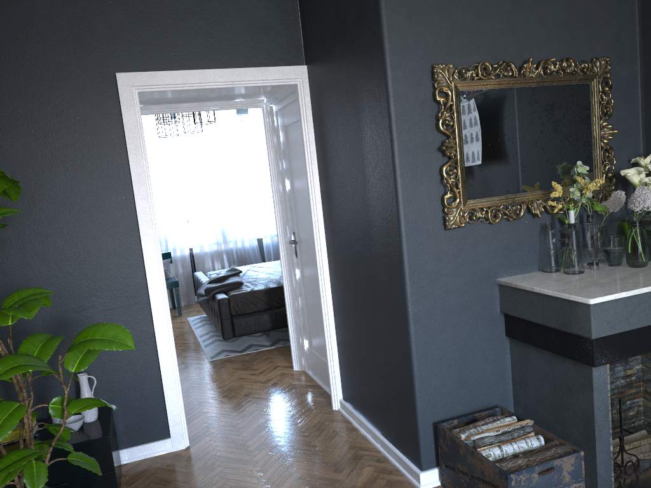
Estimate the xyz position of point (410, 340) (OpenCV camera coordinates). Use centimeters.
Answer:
(41, 42, 271)

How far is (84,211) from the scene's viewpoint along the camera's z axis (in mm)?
3226

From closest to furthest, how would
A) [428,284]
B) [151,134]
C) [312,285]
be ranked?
[428,284] → [312,285] → [151,134]

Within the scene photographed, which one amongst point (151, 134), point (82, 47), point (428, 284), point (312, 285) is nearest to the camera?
point (428, 284)

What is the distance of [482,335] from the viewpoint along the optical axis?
284 centimetres

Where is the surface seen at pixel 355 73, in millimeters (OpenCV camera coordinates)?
(153, -912, 2862)

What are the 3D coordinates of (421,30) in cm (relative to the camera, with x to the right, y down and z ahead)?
(44, -102, 258)

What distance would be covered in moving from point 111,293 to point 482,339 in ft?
6.92

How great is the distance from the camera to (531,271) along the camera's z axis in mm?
2905

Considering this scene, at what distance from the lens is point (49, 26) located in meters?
3.08

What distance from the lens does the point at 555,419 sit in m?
2.65

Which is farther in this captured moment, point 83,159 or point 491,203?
point 83,159

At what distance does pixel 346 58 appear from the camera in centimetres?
295

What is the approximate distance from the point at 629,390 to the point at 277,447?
204cm

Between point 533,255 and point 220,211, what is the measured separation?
569cm

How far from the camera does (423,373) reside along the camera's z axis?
2746 millimetres

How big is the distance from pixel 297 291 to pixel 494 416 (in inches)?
86.5

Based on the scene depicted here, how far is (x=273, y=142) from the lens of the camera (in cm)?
447

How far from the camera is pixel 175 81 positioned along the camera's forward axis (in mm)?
3291

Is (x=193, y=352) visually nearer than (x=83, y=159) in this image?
No

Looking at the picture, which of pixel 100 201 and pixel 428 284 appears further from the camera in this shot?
pixel 100 201

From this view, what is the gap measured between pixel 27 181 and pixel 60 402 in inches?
55.0

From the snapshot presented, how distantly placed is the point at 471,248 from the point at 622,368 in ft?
3.90
